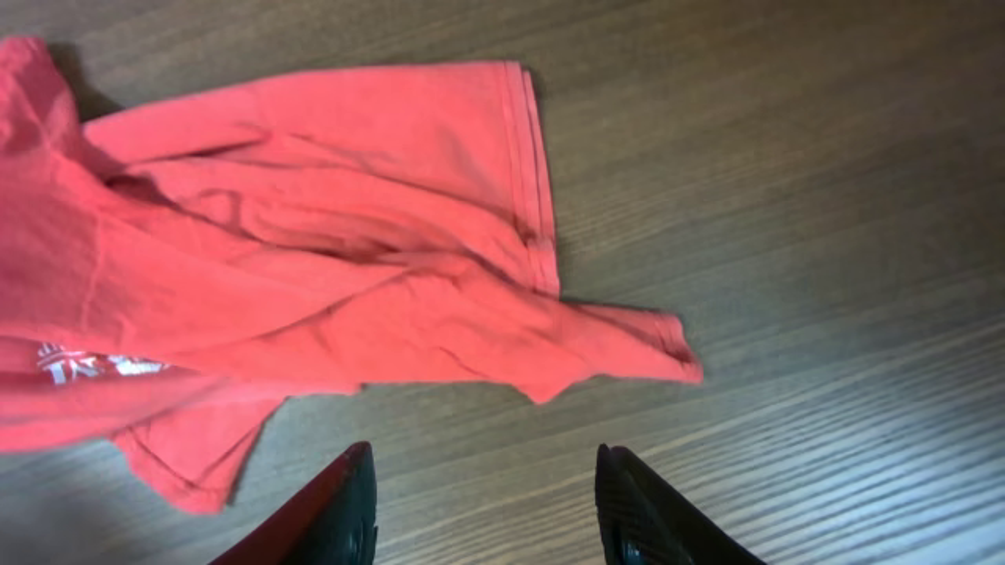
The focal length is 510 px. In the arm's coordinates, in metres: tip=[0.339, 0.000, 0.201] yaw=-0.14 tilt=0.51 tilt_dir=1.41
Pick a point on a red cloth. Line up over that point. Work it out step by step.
Red cloth: pixel (277, 234)
Going straight down, the gripper lands at: (495, 369)
Offset right in the image: about -0.135 m
Offset up in the image: about 0.080 m
Image right, in the arm's axes = (cos(yaw), sin(yaw)) = (cos(-0.14), sin(-0.14)) = (0.990, -0.140)
Image up, in the arm's axes = (-sin(yaw), cos(yaw)) = (0.140, 0.990)
Move = offset right * image right + offset up * image up = -0.135 * (0.990, -0.140) + 0.080 * (0.140, 0.990) = (-0.122, 0.098) m
New position = tip + move = (0.339, 0.000) + (-0.122, 0.098) = (0.217, 0.098) m
Length of the move = sqrt((-0.122)^2 + 0.098^2) = 0.156 m
Lined up to begin with (within 0.02 m)? 0.156 >= 0.02, so no
